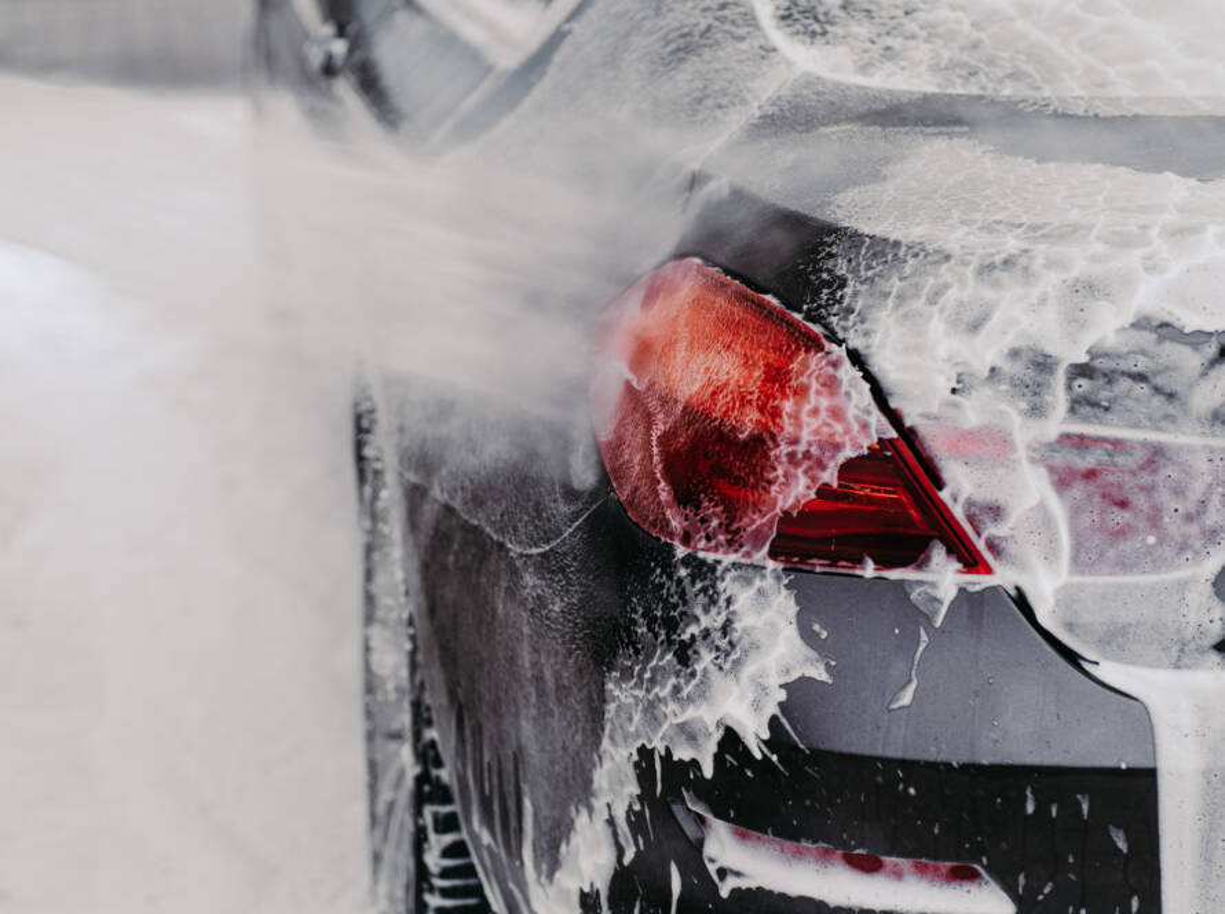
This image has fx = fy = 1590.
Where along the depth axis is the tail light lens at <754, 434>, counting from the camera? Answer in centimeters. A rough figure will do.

123

